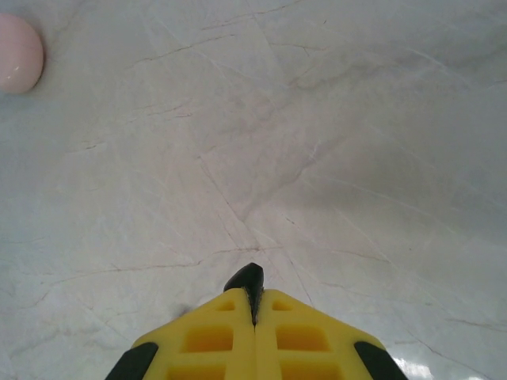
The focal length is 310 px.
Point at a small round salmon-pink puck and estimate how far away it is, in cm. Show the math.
Position in the image: (21, 53)
Edges: (21, 19), (21, 92)
Span in pixels = 92 - 19 = 73 px
Real span ~ 4.5 cm
Depth = focal length * real span / span in pixels = 310 * 4.5 / 73 = 19.1 cm
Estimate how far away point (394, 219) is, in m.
0.135
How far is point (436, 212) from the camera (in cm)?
12.9
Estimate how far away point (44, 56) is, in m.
0.210
